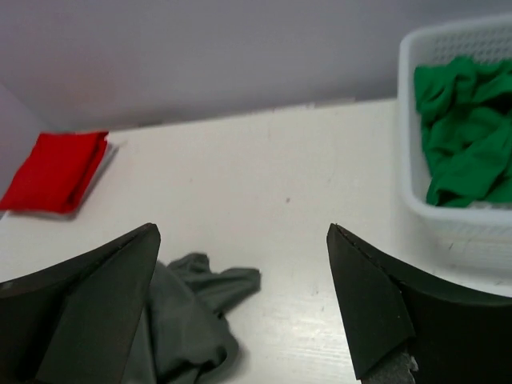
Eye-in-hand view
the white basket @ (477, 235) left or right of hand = right
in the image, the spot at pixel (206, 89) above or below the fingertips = above
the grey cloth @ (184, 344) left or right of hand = left
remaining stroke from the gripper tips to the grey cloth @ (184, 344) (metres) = 0.016
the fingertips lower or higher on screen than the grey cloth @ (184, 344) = higher
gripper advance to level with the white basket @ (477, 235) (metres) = 0.116
